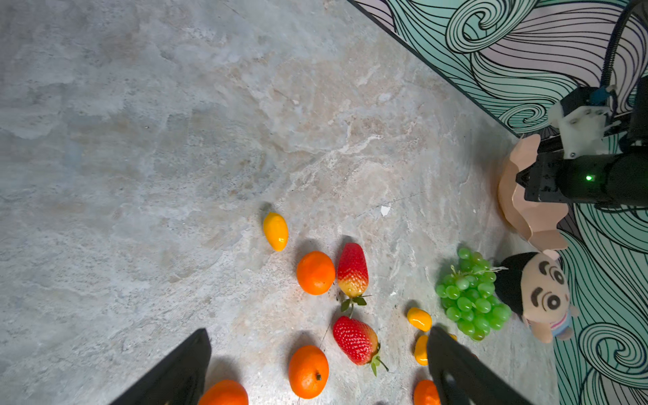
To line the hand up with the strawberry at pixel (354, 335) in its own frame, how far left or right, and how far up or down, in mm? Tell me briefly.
Move the gripper 40 mm right and 146 mm down.
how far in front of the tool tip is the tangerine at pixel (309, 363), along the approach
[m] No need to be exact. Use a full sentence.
Depth-wise, along the approach, the tangerine at pixel (309, 363) lies in front of the fingers by 0.07 m.
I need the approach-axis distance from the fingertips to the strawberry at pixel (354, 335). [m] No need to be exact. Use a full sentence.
Ignoring sideways offset, the strawberry at pixel (354, 335) is ahead of the fingertips along the gripper's axis by 0.10 m.
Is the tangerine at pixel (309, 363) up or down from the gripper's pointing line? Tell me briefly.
It's down in the gripper's frame.
